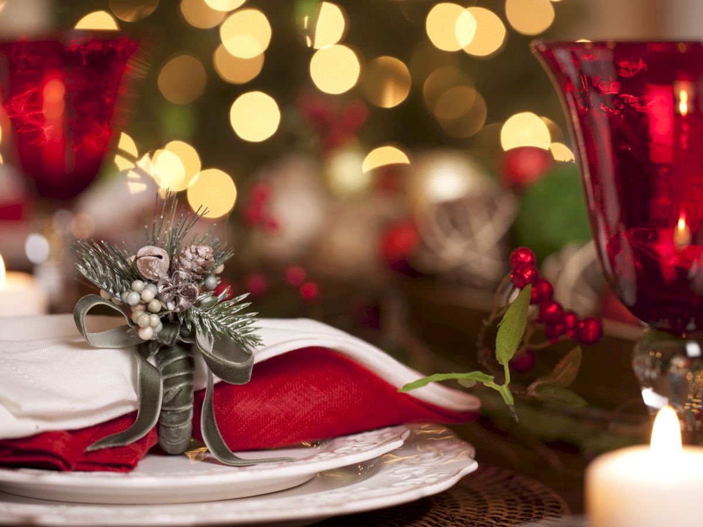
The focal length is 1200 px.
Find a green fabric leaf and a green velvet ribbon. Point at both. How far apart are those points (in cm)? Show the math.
Green fabric leaf: pixel (447, 377), depth ≈ 50.8 cm
Green velvet ribbon: pixel (157, 380), depth ≈ 50.1 cm
Gap in the image plane ≈ 12.2 cm
Depth gap = 50.8 − 50.1 = 0.7 cm
Distance = √(gap in the image plane² + depth gap²) = √(12.2² + 0.7²) = 12.2 cm
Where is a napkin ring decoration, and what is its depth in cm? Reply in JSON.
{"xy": [170, 325], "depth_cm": 50.8}
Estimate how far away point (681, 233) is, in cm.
53.6
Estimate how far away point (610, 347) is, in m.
0.665
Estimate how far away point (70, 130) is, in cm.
73.5
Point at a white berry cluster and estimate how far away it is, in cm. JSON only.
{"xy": [144, 308], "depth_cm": 50.2}
